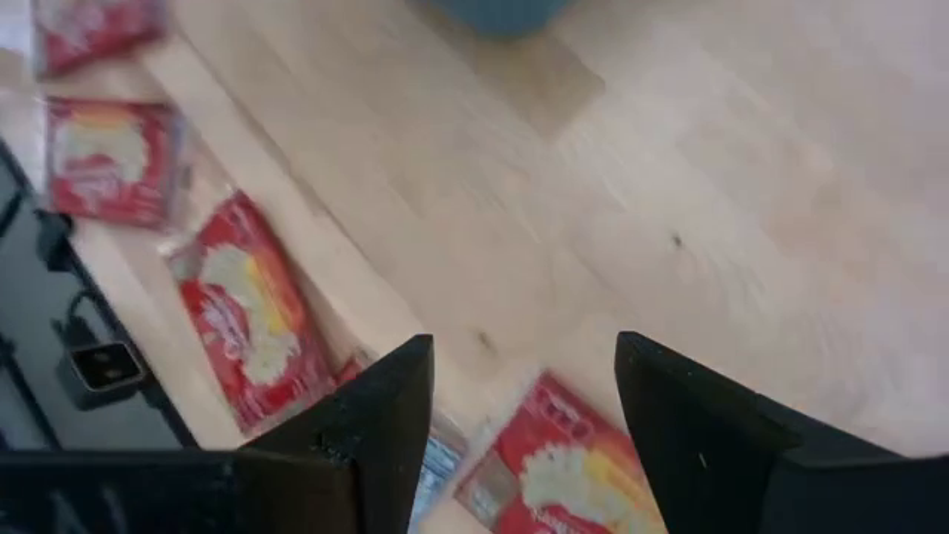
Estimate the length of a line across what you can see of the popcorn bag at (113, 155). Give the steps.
Physical size ≈ 10.3 cm
Edges: (110, 220), (117, 100)
Size in the image = √((117 − 110)² + (220 − 100)²) = 120 px
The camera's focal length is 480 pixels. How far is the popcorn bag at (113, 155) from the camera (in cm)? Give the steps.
Depth = focal length × physical size / size in the image = 480 × 10.3 / 120 = 41.2 cm
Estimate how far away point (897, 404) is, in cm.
23.2
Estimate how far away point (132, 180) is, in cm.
40.1
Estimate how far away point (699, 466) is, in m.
0.073
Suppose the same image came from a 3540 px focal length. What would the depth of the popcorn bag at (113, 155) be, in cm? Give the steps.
Depth = focal length × physical size / size in the image = 3540 × 10.3 / 120 = 303.9 cm
